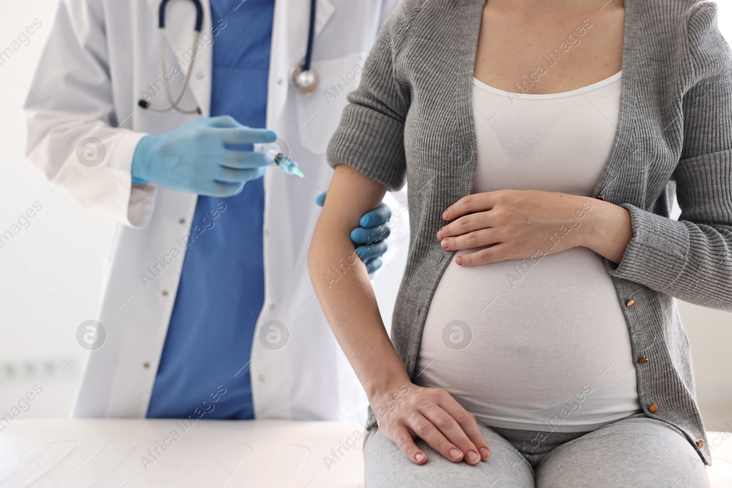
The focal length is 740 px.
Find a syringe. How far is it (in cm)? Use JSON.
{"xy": [282, 159], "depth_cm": 115.6}
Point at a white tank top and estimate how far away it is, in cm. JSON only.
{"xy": [547, 301], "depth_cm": 85.1}
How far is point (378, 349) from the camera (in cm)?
90.7
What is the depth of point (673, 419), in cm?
86.5
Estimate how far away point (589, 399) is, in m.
0.848
